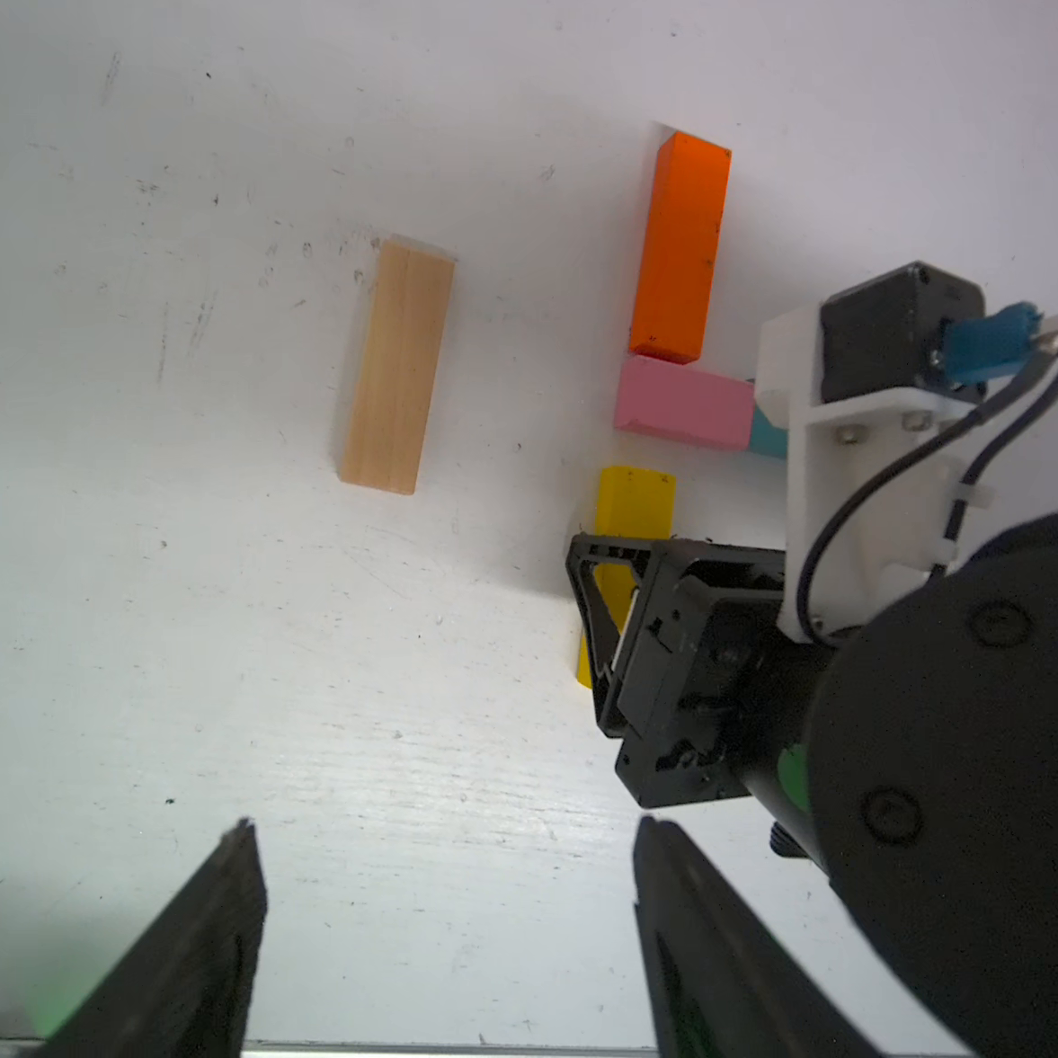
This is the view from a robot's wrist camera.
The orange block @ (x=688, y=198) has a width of 3 cm.
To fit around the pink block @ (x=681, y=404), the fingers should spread 3 cm.
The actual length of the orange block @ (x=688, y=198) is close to 9 cm.
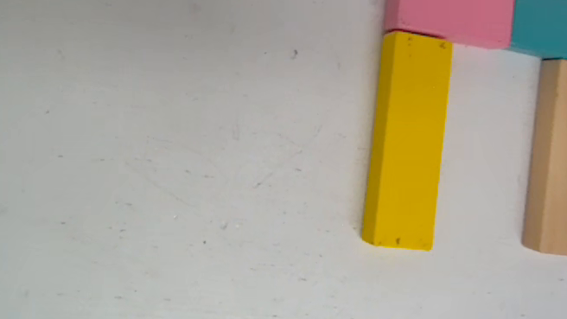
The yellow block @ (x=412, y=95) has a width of 3 cm.
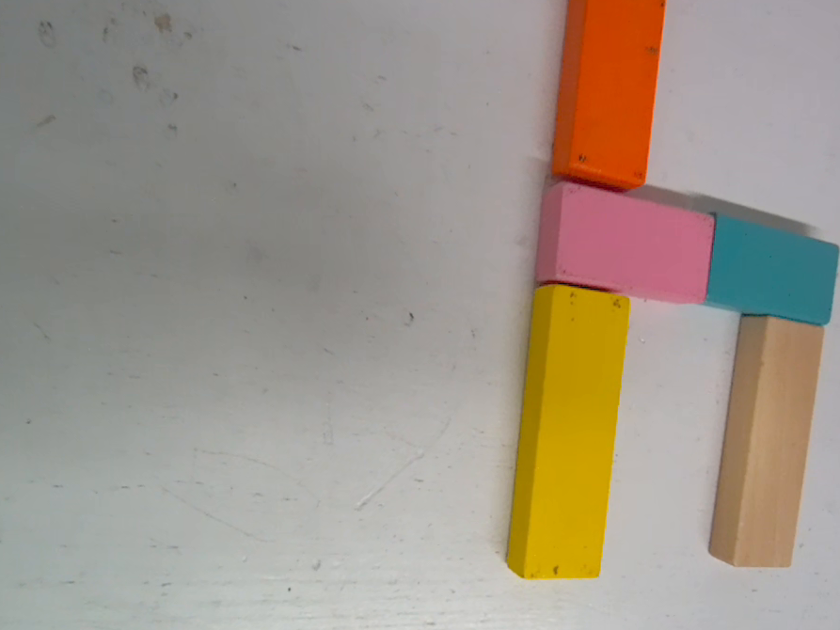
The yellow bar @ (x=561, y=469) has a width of 3 cm.
